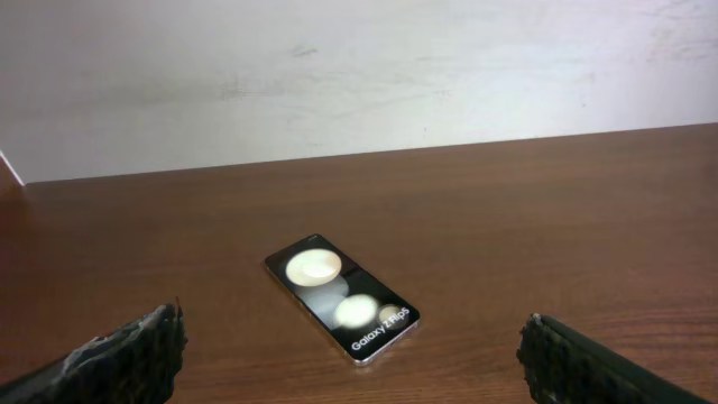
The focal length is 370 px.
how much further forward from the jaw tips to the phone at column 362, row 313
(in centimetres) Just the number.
16.9
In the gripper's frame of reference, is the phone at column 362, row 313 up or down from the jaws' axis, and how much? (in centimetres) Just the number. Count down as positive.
15.1
